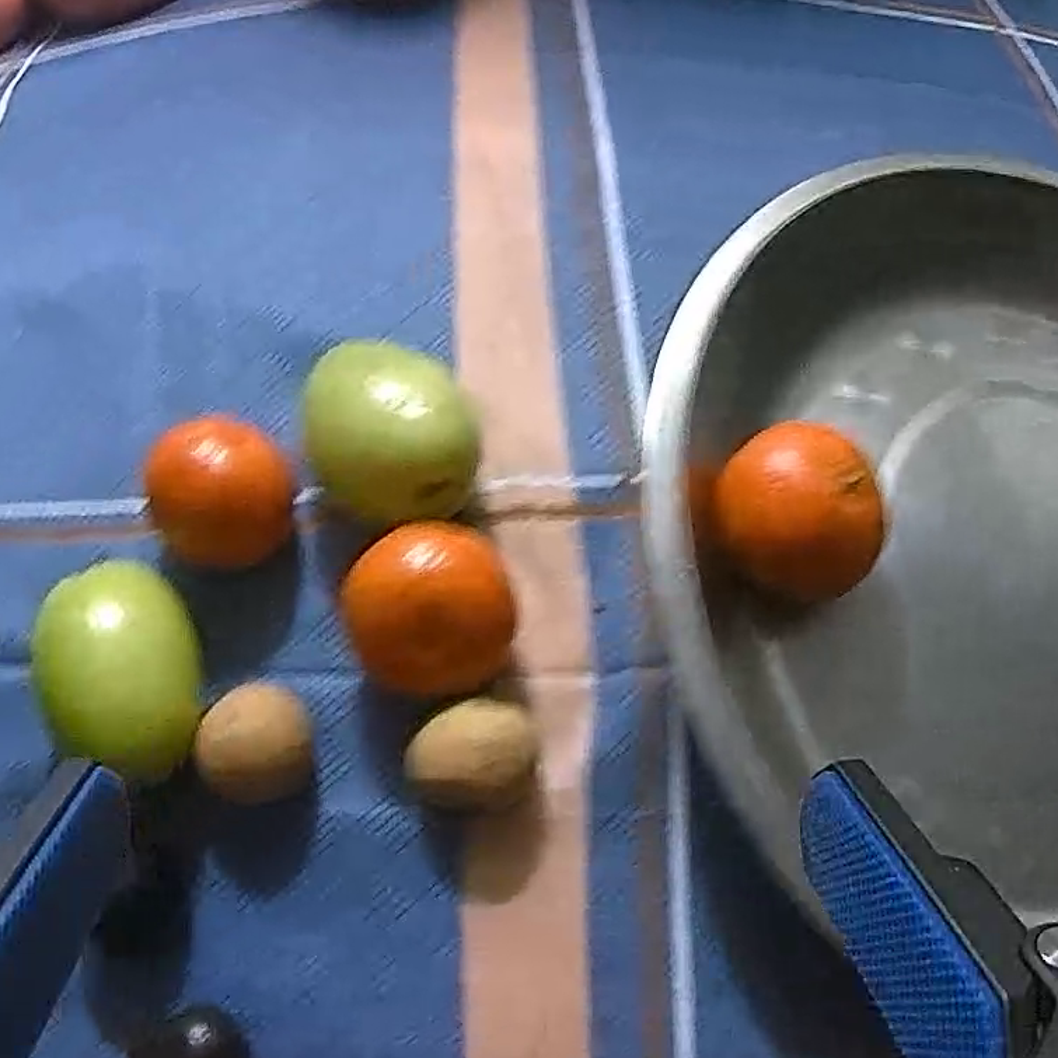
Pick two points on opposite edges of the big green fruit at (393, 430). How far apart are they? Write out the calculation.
True span ~ 3.9 cm
Edge pixels: (303, 438), (479, 423)
Span in the image = sqrt((479 - 303)**2 + (438 - 423)**2) = 177 px
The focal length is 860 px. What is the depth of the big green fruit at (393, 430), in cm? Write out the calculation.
Depth = focal length * true span / span in the image = 860 * 3.9 / 177 = 18.9 cm
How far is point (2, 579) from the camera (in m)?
0.209
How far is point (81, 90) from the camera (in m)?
0.291
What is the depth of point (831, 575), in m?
0.167
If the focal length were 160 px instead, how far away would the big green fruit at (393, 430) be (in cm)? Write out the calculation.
Depth = focal length * true span / span in the image = 160 * 3.9 / 177 = 3.5 cm
